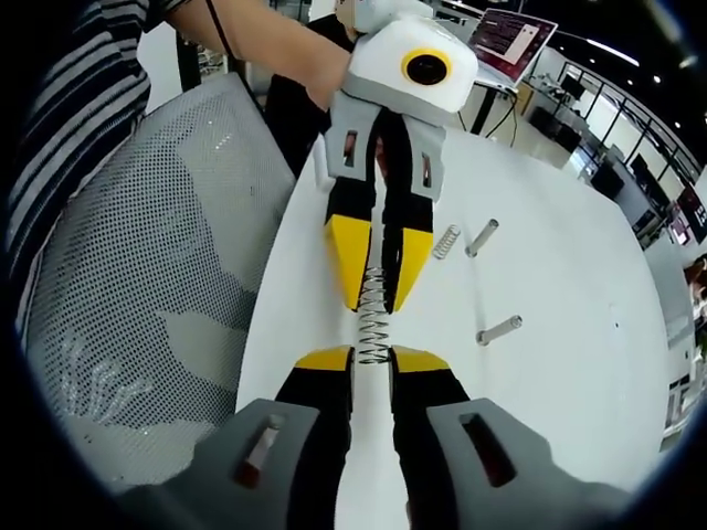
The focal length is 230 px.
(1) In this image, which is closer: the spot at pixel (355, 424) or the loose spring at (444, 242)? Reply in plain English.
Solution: The nearer one is the spot at pixel (355, 424).
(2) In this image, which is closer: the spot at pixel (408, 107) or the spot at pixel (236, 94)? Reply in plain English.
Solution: The nearer one is the spot at pixel (408, 107).
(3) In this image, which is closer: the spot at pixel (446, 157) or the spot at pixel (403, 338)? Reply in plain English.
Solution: The nearer one is the spot at pixel (403, 338).
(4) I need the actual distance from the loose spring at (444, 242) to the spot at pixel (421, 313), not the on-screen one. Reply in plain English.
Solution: approx 104 mm
